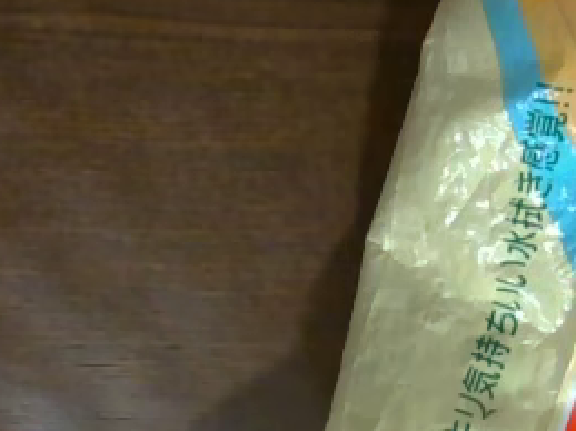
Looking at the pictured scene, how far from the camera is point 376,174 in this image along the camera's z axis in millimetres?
165

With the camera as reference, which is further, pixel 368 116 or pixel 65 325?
pixel 65 325

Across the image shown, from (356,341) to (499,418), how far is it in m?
0.036

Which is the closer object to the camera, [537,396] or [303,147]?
[537,396]

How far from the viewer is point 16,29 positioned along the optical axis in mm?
174

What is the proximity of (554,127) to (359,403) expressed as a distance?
0.076m

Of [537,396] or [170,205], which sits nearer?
[537,396]

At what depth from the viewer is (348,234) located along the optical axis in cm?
17.1

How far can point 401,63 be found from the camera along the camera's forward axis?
157 mm

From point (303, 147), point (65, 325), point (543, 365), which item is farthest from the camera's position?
point (65, 325)

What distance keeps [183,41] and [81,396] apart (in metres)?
0.096

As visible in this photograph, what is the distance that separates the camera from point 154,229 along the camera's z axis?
0.181 metres

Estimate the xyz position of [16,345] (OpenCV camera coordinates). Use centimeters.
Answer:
(-6.7, 3.3, 19.8)

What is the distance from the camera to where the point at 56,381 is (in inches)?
7.82

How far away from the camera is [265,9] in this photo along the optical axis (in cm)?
16.1

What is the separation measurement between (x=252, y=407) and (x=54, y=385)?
2.03 inches

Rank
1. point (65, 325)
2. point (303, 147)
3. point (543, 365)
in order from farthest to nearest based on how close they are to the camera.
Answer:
point (65, 325) > point (303, 147) > point (543, 365)

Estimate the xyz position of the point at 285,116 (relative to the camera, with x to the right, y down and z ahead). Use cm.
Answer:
(0.0, -2.2, 16.6)

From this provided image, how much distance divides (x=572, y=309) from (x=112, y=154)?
0.360 feet

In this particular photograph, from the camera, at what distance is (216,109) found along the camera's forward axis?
0.555 feet

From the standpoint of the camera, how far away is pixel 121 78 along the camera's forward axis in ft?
0.564

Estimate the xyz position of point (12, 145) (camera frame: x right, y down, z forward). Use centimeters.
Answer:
(-6.3, -1.6, 18.2)
